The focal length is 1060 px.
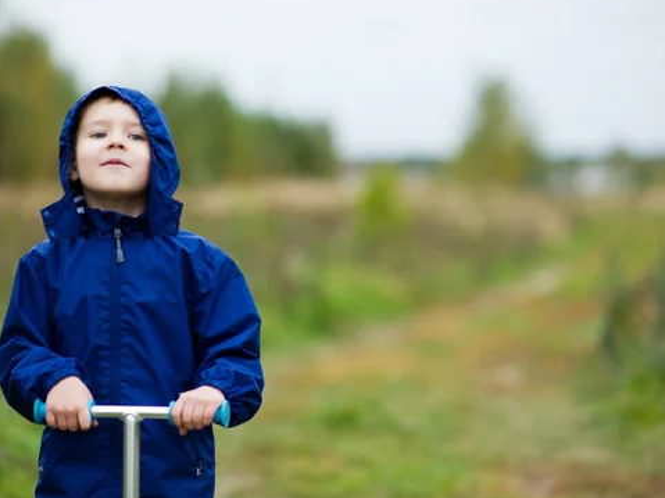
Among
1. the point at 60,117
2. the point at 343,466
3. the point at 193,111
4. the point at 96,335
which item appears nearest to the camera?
the point at 96,335

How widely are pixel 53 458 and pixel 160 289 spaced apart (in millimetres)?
498

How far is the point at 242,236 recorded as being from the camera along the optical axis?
44.4ft

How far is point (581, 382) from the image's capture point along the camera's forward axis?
361 inches

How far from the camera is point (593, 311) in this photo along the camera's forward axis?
1448cm

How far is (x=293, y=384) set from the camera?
9.44m

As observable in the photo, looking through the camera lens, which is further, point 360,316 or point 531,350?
point 360,316

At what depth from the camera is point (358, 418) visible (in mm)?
7694

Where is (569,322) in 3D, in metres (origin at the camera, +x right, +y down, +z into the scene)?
(3.04, 0.94, 13.67)

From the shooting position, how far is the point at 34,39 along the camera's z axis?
58.4ft

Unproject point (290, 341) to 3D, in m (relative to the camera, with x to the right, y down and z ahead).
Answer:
(-0.47, 1.05, 11.93)

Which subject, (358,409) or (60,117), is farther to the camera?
(60,117)

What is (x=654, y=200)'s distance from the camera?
15465mm

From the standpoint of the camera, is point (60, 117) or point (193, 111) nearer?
point (60, 117)

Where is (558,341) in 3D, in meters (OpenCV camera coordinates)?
(2.52, 1.04, 11.85)

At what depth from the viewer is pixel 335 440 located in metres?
7.24

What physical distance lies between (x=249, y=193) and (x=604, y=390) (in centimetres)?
892

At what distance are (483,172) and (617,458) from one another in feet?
91.3

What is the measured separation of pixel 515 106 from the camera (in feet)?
116

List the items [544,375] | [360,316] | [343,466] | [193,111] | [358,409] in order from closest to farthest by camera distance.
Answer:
1. [343,466]
2. [358,409]
3. [544,375]
4. [360,316]
5. [193,111]

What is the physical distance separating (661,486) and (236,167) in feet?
65.1

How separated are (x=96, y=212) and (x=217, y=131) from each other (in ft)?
71.5

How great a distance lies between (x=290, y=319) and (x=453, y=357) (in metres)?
2.49
